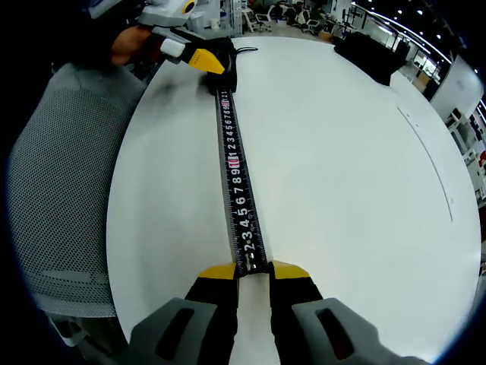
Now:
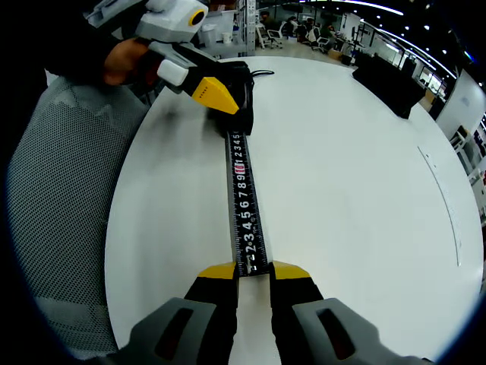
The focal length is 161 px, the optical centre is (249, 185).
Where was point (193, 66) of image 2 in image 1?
[188, 42]
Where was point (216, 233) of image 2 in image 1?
[208, 161]
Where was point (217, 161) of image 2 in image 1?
[209, 112]
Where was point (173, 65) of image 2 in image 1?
[173, 42]
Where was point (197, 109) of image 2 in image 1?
[191, 80]
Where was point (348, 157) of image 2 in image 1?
[322, 106]
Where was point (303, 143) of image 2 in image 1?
[281, 96]
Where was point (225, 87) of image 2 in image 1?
[214, 55]
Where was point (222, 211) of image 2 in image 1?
[213, 144]
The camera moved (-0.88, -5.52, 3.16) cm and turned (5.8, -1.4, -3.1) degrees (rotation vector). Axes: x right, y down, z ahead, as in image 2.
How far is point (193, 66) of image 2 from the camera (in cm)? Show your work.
Same point in image 1: (188, 42)
Lens distortion: too large to triangulate
Depth: about 12.4 cm
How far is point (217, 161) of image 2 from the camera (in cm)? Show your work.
Same point in image 1: (209, 112)
Lens distortion: too large to triangulate
Depth: about 18.0 cm
